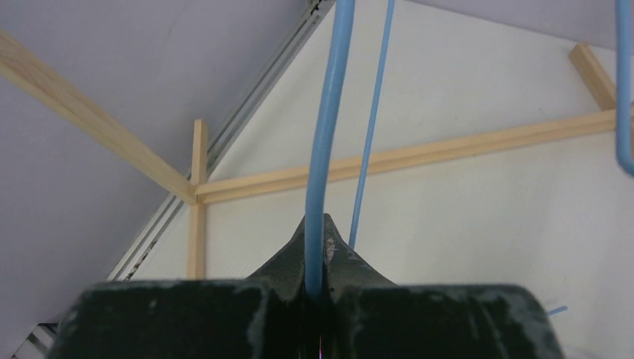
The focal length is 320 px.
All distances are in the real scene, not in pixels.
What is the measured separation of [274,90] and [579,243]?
47.3cm

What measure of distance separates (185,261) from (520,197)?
45.0cm

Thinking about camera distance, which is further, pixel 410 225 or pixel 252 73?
pixel 252 73

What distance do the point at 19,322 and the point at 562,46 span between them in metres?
0.853

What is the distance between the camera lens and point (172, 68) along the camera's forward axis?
44.1cm

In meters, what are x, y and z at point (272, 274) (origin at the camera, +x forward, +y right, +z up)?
(0.081, -0.012, -0.023)

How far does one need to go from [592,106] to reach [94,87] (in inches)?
25.48

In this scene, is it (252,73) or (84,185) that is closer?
(84,185)

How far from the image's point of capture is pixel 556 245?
0.385 meters

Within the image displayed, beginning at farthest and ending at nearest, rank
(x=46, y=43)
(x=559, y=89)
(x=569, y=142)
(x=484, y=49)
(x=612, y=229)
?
(x=484, y=49)
(x=559, y=89)
(x=569, y=142)
(x=612, y=229)
(x=46, y=43)

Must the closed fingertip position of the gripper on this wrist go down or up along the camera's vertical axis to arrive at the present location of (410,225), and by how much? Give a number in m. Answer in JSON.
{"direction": "down", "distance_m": 0.039}

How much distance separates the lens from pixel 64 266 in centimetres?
42.3

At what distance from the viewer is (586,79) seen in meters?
0.464

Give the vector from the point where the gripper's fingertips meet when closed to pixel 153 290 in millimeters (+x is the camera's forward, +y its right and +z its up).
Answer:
(-116, -15, 7)

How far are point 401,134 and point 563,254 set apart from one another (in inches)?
9.78

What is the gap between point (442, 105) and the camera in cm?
48.3

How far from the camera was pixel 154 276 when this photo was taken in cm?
43.2

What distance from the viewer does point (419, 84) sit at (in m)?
0.504

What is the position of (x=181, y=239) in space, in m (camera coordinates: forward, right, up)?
(0.448, -0.196, -0.082)

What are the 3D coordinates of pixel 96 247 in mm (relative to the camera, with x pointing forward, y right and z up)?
(453, -319, -94)

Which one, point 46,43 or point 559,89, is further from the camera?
point 559,89

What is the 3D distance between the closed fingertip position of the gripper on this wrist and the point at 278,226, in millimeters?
298

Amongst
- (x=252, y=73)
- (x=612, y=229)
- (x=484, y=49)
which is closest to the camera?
(x=612, y=229)

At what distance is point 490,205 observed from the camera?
16.33 inches

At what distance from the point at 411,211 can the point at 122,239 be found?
428 millimetres

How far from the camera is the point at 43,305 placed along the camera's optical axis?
1.378 ft

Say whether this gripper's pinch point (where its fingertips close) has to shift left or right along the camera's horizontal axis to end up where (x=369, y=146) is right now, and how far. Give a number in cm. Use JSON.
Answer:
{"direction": "right", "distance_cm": 6.8}
